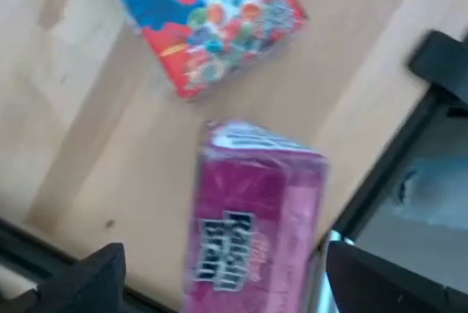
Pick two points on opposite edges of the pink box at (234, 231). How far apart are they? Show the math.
Physical span ~ 4.0 cm
Edges: (190, 226), (310, 241)
Span in pixels = sqrt((310 - 190)**2 + (241 - 226)**2) = 121 px
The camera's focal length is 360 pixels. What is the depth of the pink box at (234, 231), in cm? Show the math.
Depth = focal length * physical span / span in pixels = 360 * 4.0 / 121 = 11.9 cm
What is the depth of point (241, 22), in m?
0.176
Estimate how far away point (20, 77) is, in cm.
22.9
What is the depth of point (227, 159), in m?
0.113
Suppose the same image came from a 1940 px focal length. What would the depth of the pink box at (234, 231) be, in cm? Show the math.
Depth = focal length * physical span / span in pixels = 1940 * 4.0 / 121 = 64.1 cm
